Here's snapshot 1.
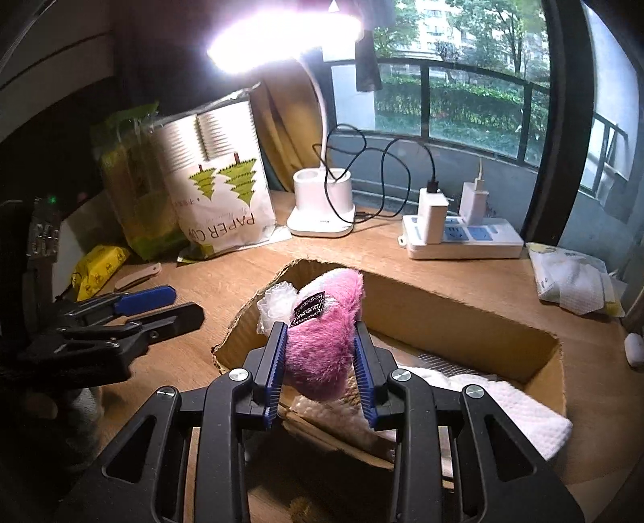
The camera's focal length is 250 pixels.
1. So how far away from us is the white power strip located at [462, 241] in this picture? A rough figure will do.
Approximately 12 inches
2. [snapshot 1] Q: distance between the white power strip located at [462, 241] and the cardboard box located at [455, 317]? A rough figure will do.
Approximately 6 inches
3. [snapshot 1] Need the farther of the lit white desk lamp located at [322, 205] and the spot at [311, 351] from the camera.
The lit white desk lamp located at [322, 205]
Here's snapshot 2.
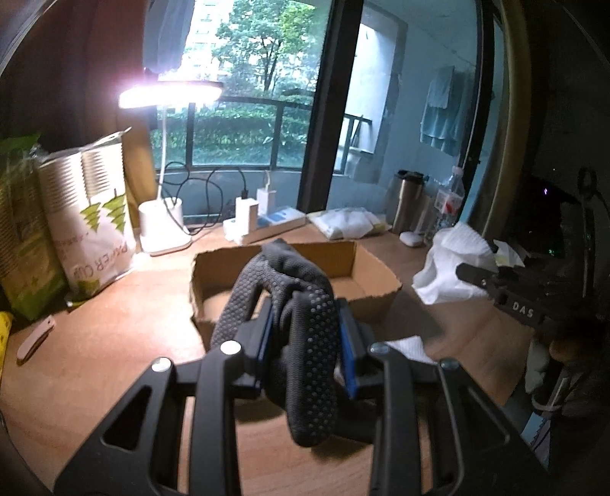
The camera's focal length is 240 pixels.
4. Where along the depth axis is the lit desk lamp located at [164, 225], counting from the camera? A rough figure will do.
Approximately 15 inches
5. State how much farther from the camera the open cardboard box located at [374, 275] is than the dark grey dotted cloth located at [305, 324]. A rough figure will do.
Approximately 10 inches
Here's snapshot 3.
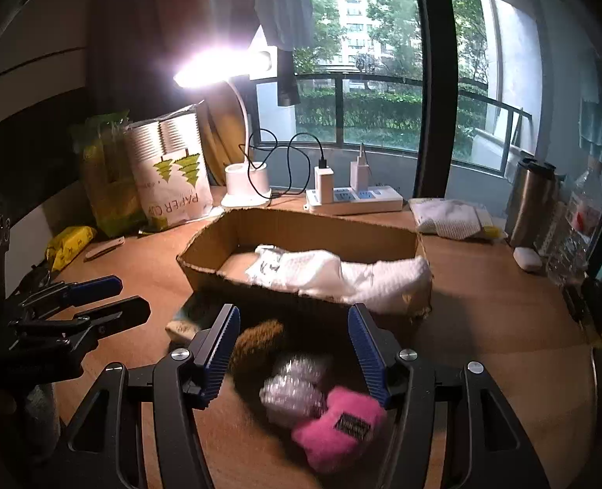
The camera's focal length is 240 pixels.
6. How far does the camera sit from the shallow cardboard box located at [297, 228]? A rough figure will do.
Approximately 13 inches
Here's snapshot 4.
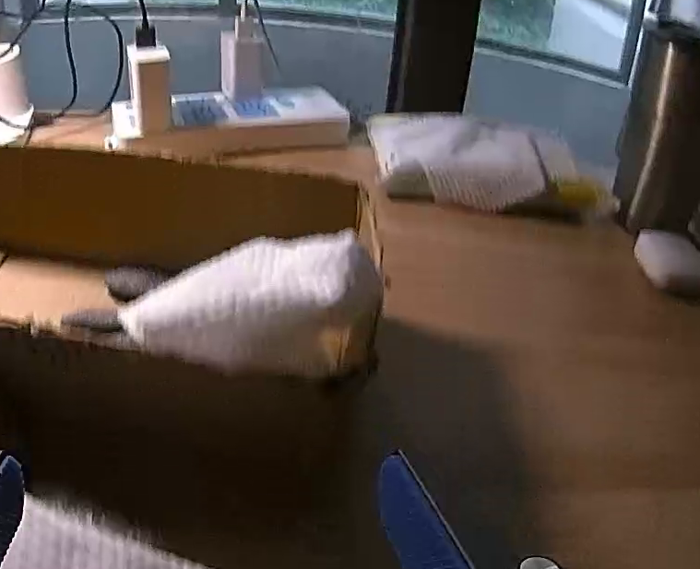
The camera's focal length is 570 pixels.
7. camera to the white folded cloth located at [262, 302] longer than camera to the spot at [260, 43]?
No
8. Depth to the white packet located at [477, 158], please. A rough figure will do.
Approximately 16 inches
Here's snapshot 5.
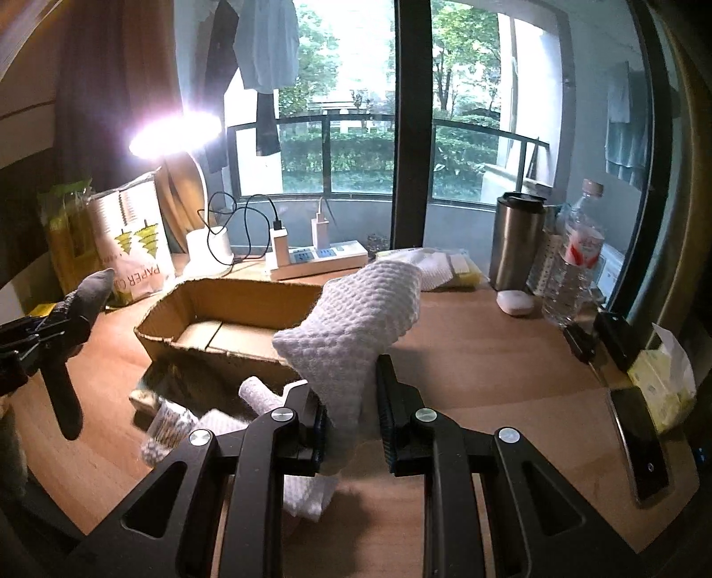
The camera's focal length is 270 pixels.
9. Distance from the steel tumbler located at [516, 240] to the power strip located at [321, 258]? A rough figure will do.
Approximately 14 inches
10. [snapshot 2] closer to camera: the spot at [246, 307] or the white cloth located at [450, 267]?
The spot at [246, 307]
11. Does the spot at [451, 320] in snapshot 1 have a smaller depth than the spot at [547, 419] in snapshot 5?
Yes
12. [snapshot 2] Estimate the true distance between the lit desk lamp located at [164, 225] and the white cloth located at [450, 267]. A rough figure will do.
Approximately 18 inches
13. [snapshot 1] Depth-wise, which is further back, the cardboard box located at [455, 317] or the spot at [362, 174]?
The spot at [362, 174]
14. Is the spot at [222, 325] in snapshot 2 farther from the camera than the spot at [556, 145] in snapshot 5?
No
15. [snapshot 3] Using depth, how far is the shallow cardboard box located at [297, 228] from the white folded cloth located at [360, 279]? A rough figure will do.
Approximately 5 inches
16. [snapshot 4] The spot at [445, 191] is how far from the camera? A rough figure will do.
Approximately 16 inches
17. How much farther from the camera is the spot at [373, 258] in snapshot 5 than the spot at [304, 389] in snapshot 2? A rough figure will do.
18 inches
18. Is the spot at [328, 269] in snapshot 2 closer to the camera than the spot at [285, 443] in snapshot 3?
No
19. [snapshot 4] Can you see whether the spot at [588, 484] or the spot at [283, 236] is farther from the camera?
The spot at [283, 236]
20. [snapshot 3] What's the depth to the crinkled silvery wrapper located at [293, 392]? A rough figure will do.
Approximately 6 inches
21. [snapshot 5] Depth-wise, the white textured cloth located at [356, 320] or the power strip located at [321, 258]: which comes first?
The white textured cloth
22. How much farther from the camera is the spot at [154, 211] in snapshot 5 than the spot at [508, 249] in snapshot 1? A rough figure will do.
4 inches
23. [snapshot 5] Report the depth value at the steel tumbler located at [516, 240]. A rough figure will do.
Approximately 15 inches
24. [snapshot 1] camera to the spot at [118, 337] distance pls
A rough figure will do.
Approximately 4 inches
